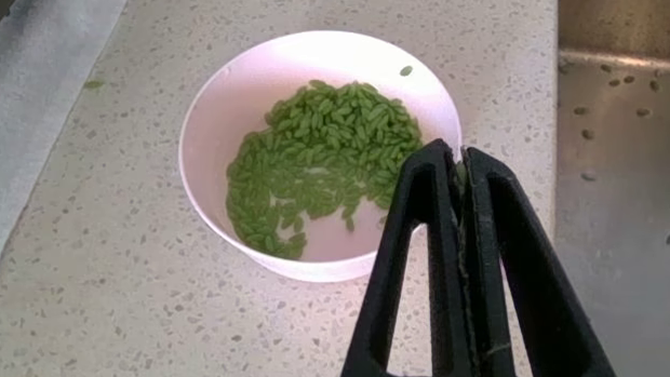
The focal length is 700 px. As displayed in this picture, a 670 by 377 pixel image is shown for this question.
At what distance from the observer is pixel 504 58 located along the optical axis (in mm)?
382

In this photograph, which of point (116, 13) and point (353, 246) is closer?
point (353, 246)

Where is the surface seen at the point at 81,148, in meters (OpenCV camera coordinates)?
(-0.126, -0.020, 0.360)

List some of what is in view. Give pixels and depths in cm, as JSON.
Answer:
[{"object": "bowl", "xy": [215, 133], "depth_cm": 32.3}]

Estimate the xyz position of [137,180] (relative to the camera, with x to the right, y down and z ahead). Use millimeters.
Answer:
(-96, -3, 349)

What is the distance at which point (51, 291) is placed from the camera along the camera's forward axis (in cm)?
32.3

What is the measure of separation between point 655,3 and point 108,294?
48.8cm

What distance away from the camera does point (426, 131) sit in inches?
12.85

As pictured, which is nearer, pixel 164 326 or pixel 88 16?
pixel 164 326

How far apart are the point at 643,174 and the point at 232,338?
16.64 inches

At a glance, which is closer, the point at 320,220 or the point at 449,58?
the point at 320,220

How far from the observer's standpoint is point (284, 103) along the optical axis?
339mm

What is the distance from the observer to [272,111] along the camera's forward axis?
0.339m

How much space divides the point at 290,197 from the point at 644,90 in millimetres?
435

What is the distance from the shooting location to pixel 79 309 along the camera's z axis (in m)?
0.318

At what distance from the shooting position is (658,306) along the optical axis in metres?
0.528

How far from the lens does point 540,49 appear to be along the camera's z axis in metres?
0.385

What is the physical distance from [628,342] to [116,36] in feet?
1.372
